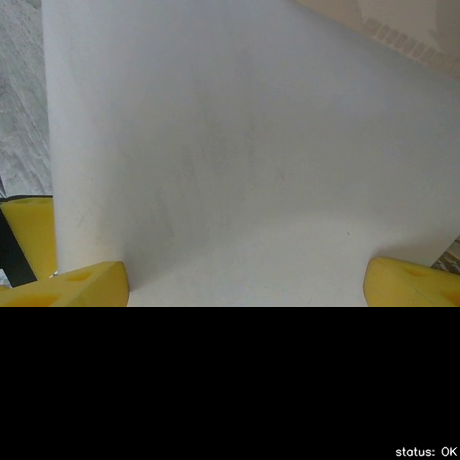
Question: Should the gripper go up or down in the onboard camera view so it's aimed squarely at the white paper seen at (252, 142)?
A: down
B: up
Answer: B: up

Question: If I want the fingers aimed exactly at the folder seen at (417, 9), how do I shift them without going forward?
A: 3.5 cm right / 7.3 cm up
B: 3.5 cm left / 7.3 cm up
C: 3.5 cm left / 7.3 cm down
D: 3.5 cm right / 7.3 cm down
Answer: A: 3.5 cm right / 7.3 cm up

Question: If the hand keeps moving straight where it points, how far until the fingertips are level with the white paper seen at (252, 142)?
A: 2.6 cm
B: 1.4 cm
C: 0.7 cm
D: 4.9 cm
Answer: A: 2.6 cm

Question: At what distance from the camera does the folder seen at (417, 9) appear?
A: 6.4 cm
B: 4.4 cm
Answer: A: 6.4 cm

